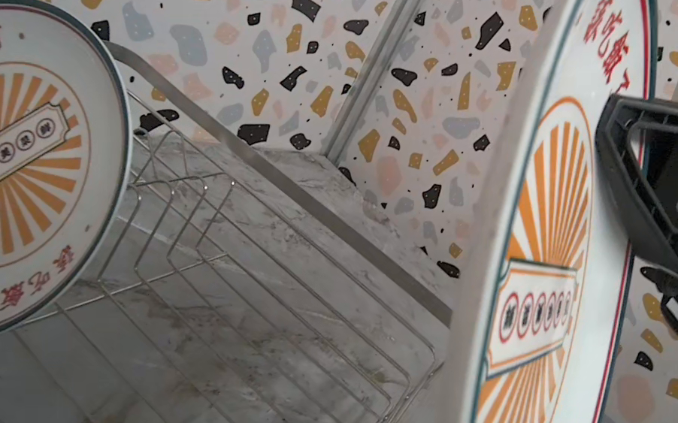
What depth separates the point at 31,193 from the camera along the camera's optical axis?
0.322m

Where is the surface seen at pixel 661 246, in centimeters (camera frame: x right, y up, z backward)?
(13.1, -1.4, -18.3)

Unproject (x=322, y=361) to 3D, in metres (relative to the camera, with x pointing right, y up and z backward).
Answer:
(-0.009, -0.123, -0.464)

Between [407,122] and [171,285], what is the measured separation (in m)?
0.507

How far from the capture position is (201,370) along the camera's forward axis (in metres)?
0.405

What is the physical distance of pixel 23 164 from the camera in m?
0.328

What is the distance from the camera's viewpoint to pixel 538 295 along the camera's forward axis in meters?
0.133

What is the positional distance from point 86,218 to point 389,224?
52.0 cm

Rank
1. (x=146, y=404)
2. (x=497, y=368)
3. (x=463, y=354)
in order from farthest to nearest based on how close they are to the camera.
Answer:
1. (x=146, y=404)
2. (x=497, y=368)
3. (x=463, y=354)

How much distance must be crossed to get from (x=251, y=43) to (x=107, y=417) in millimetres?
489

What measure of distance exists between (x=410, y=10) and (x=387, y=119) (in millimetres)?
175

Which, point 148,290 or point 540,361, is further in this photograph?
point 148,290

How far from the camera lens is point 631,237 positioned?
0.625 ft

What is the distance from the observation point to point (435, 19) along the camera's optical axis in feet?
2.686

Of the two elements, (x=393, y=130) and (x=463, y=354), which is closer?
(x=463, y=354)

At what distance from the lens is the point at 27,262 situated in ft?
1.035

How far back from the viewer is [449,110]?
0.810m

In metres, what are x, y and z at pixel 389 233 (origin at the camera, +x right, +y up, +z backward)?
(0.081, -0.031, -0.751)

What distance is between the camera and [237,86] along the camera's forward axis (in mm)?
742

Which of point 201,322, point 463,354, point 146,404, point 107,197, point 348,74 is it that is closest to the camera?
point 463,354

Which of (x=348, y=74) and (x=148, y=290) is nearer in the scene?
(x=148, y=290)

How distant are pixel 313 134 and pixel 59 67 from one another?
23.16 inches

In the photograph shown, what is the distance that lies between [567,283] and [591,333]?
0.140 feet
